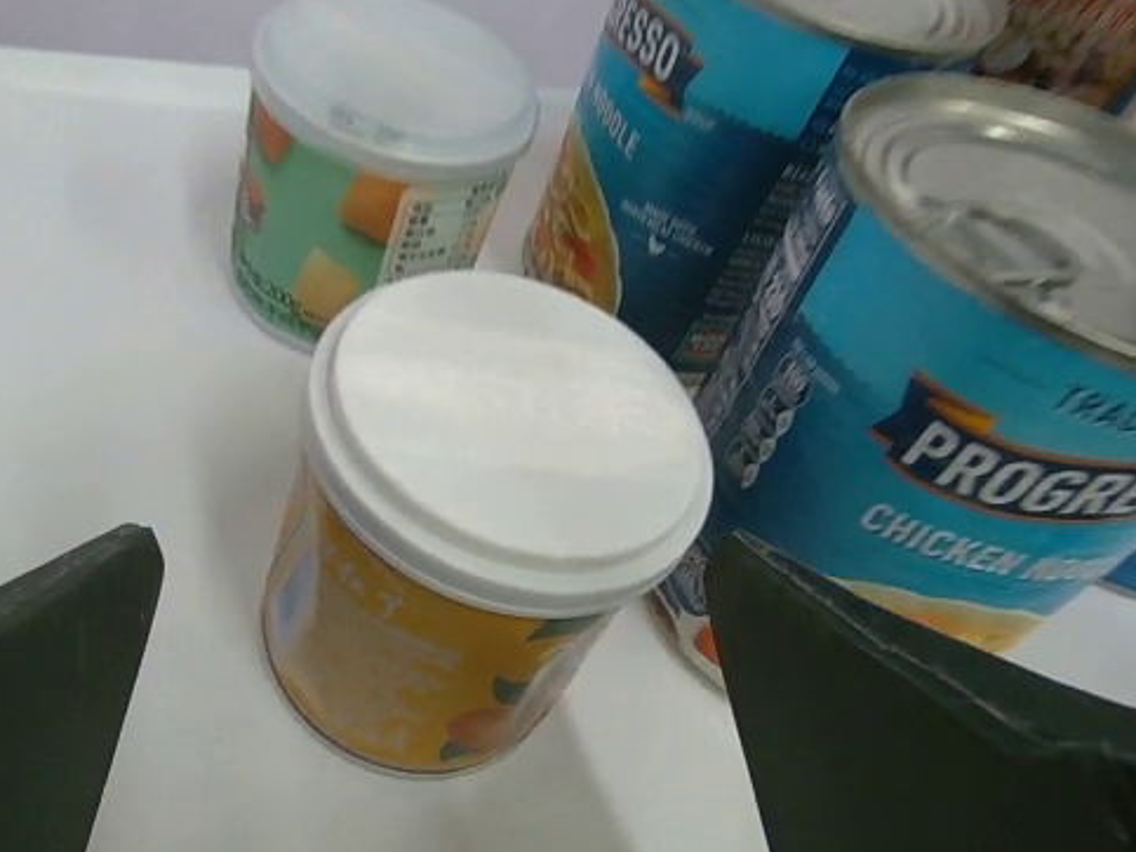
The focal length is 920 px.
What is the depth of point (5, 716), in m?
0.102
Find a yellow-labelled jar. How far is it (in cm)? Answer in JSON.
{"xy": [504, 478], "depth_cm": 13.0}
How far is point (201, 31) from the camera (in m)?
0.420
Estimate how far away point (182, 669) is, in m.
0.175
